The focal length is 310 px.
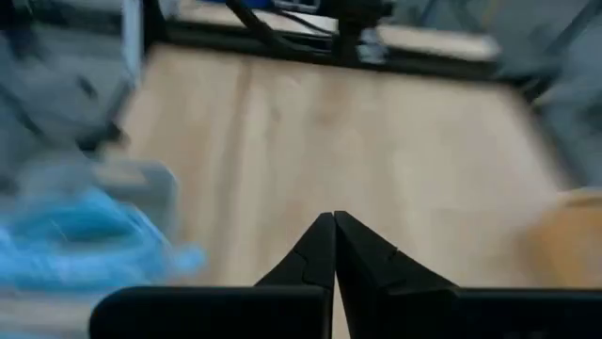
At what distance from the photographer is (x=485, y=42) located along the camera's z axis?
2.186 ft

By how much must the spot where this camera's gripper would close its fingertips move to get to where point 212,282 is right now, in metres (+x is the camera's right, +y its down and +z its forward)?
(-0.110, 0.104, 0.224)

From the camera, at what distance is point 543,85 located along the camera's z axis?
60.3 centimetres

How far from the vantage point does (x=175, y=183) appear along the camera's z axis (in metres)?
0.389

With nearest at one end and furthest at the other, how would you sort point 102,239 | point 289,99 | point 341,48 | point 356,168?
point 102,239 → point 356,168 → point 289,99 → point 341,48

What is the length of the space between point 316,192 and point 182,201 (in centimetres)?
17.5

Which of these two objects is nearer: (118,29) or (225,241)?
(225,241)

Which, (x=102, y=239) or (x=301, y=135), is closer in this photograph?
(x=102, y=239)

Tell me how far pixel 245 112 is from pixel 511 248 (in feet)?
1.396

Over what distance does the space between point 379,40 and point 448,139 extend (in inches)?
10.00

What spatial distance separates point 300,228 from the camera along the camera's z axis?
0.383 m

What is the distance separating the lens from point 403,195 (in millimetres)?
429

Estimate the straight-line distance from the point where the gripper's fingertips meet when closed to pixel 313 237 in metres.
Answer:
0.029

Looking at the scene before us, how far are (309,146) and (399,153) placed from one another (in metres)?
0.140

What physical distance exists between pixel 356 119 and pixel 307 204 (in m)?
0.188

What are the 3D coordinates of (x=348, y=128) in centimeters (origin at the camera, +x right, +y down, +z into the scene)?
(7.4, -6.9, 49.4)

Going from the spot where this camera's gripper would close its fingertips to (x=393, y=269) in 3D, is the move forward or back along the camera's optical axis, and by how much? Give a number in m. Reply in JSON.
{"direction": "back", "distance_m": 0.045}

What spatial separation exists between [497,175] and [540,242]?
11.2 centimetres

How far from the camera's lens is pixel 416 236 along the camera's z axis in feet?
1.293

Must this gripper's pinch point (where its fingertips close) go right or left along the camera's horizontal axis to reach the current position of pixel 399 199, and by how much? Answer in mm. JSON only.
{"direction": "right", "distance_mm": 124}

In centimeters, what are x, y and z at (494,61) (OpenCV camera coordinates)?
(39.4, -22.6, 62.2)

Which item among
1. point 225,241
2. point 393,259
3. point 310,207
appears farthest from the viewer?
point 310,207

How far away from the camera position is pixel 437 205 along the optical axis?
426 mm

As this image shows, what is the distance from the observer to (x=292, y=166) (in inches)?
17.22

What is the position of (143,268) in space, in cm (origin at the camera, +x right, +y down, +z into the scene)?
(-15.4, 9.4, 29.3)

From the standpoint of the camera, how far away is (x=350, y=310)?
82 mm
